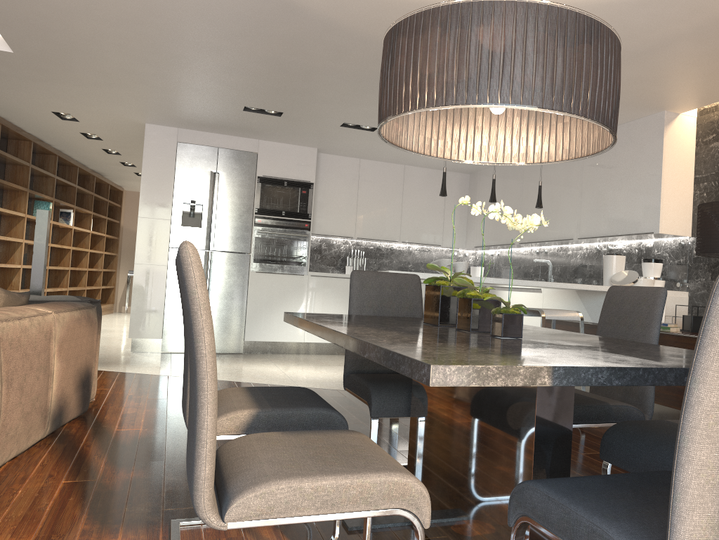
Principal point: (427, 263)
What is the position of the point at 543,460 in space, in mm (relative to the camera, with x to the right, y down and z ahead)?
(304, 517, 1629)

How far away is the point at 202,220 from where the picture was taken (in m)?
6.98

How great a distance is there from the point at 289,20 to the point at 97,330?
2320 millimetres

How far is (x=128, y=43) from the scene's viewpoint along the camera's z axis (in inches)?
173

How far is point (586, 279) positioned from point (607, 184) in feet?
3.79

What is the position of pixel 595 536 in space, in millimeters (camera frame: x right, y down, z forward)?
(310, 504, 1145)

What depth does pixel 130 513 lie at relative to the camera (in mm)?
2281

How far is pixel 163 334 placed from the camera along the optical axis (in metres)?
6.83

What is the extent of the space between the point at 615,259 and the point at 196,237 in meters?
4.53

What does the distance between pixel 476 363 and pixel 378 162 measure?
7.06 meters

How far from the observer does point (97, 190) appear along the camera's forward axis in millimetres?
11327

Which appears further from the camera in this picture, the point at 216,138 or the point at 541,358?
the point at 216,138

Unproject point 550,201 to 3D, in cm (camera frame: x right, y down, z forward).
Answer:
(133, -67, 665)

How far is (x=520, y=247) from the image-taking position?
25.0ft

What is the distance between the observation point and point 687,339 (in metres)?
4.32

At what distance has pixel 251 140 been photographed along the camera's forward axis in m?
7.20

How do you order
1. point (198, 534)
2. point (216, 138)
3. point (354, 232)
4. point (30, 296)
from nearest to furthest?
point (198, 534) → point (30, 296) → point (216, 138) → point (354, 232)

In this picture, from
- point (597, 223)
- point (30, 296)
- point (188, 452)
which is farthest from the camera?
point (597, 223)

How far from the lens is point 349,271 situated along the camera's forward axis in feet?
25.9

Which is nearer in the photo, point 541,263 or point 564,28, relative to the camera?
point 564,28

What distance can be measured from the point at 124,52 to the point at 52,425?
2.81 metres

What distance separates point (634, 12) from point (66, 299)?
3.78m

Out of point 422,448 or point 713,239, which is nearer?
point 422,448
